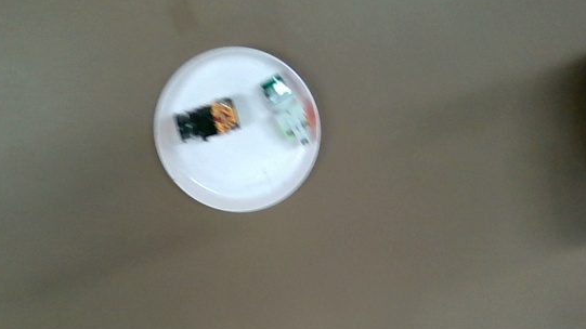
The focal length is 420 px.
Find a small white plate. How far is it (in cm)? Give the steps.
Pixel: (247, 168)
Endpoints: (154, 129), (320, 129)
Apparent size = 320 - 154 = 166 px
Real size ≈ 18.8 cm
Distance = focal length * real size / apparent size = 420 * 18.8 / 166 = 47.6 cm
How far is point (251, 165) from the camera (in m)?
0.504
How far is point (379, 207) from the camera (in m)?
0.532
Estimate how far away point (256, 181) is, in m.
0.512
